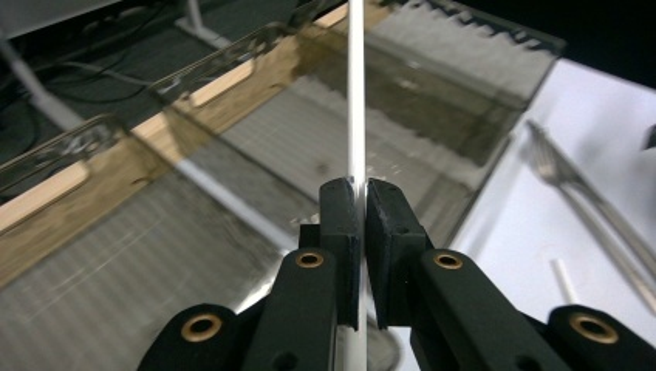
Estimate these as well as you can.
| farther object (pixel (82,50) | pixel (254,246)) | Pixel (82,50) |
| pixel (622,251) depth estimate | 293 millimeters |
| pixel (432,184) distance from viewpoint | 325 millimeters |
